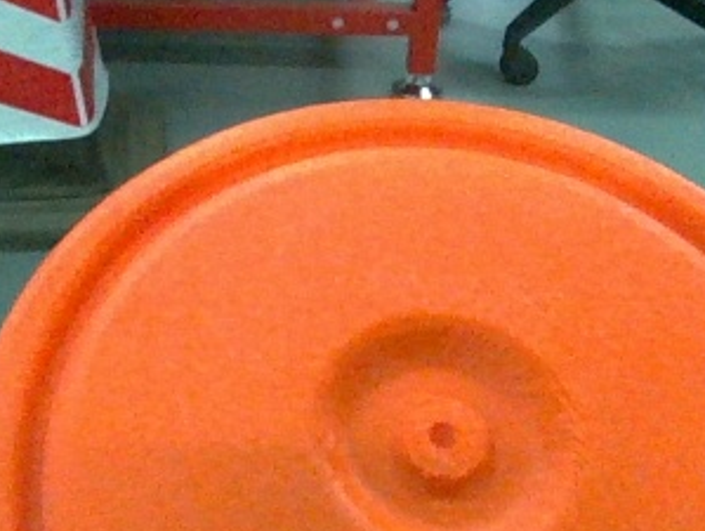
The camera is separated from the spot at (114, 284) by 7.3 centimetres.
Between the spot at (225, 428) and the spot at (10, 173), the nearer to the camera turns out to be the spot at (225, 428).
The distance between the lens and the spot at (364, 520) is 7.1 centimetres.
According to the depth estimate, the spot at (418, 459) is 7.0 centimetres from the camera.
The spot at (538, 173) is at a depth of 7.6 centimetres.
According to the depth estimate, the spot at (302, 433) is 7.2 centimetres from the camera.
